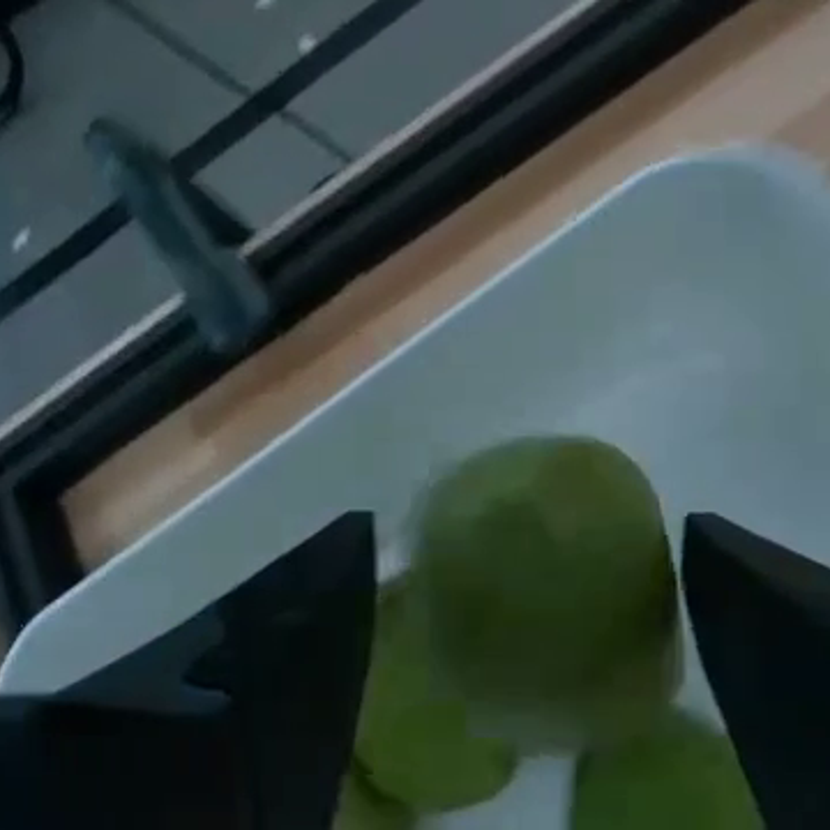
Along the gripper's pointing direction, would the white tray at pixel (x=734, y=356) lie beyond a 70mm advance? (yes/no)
Yes
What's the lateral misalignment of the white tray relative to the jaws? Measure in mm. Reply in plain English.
62mm right, roughly.
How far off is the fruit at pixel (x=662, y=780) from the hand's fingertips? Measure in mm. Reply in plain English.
I estimate 82mm.
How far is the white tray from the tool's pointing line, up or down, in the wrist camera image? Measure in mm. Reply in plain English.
About 2mm up.
